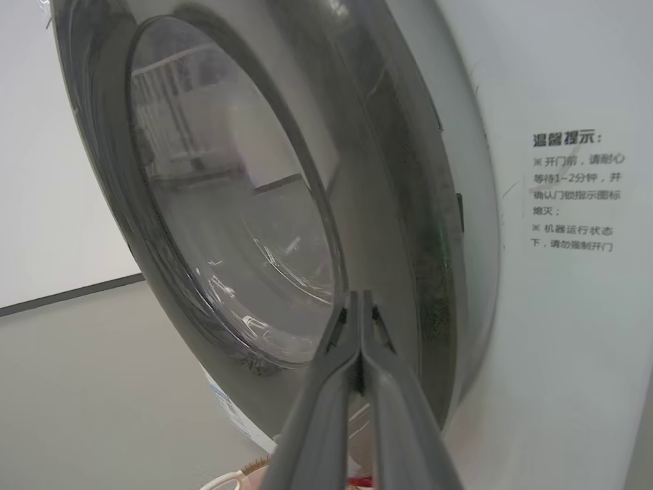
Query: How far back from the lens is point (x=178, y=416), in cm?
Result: 81.0 cm, roughly.
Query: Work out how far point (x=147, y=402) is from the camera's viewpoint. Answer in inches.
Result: I'd say 35.2 in.
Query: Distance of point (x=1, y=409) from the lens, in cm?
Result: Roughly 107.8 cm from the viewpoint.
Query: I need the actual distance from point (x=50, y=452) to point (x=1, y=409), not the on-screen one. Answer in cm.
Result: Roughly 45.2 cm.
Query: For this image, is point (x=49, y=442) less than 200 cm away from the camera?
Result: yes
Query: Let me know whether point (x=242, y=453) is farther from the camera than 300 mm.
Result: yes
